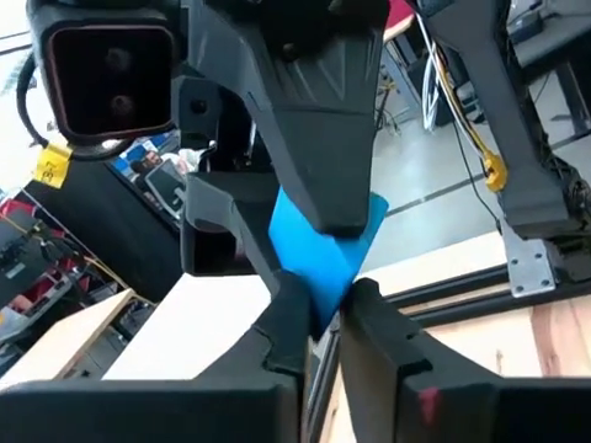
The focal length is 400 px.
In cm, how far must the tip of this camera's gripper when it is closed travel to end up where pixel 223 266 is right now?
9.7

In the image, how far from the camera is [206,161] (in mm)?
159

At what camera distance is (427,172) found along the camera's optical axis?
2893 mm

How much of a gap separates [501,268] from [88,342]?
1.454 m

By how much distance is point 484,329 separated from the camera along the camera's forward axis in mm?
527

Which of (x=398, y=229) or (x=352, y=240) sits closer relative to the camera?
(x=352, y=240)

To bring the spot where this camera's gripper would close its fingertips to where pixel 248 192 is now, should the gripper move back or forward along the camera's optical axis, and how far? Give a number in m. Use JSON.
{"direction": "forward", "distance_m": 0.034}

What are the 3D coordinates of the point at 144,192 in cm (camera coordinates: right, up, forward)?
(-108.2, 20.6, 283.5)

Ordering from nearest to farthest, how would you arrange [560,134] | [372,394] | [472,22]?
1. [372,394]
2. [472,22]
3. [560,134]

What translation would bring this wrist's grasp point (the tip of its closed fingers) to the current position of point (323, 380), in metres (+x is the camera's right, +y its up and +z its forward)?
(0.035, -0.227, 0.506)

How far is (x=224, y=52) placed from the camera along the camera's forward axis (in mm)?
115

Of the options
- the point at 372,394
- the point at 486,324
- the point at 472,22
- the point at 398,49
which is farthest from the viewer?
the point at 398,49

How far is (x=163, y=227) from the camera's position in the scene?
9.329ft

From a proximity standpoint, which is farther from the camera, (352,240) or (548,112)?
(548,112)

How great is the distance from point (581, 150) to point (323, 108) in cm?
248.3

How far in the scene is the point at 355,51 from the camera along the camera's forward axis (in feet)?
0.373

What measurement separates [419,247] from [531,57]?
59.20 inches

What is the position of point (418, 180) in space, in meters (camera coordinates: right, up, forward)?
(0.881, 0.296, 2.899)

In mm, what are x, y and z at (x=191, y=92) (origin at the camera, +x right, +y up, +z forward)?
(-41, 51, 157)

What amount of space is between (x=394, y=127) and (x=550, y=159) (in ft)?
12.349

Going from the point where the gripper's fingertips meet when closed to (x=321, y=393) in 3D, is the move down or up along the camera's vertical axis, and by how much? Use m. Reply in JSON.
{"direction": "down", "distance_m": 0.238}

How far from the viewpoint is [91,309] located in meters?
1.783

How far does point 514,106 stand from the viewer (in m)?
0.413

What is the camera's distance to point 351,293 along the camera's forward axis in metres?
0.094

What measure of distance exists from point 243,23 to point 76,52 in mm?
68

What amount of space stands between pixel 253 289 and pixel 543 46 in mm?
832
